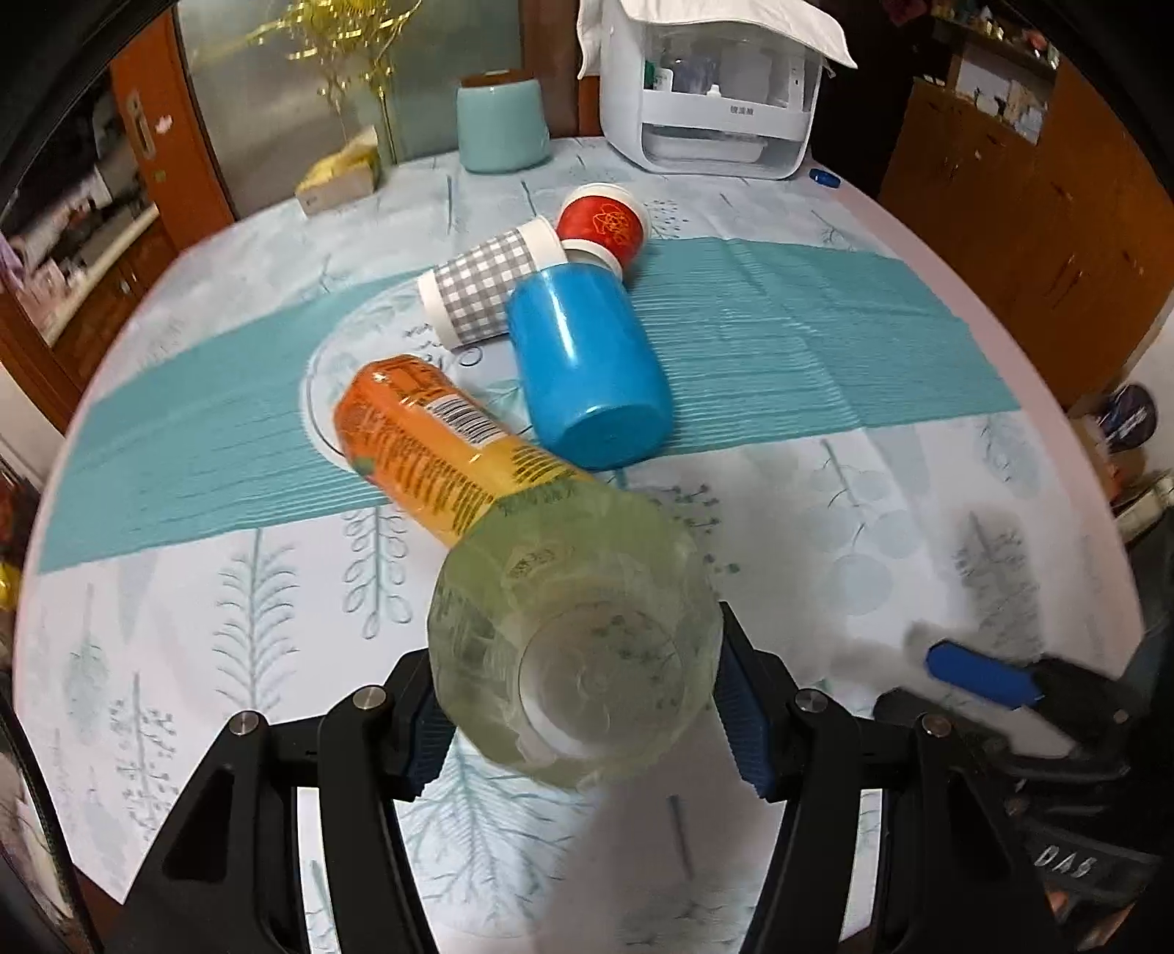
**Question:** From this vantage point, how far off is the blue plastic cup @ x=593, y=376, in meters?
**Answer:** 0.190

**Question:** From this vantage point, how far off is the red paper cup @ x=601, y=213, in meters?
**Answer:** 0.259

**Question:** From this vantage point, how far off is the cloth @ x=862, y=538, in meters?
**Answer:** 0.210

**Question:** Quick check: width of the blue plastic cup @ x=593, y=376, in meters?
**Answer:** 0.063

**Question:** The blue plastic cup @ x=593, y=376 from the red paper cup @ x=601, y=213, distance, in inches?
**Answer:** 6.0

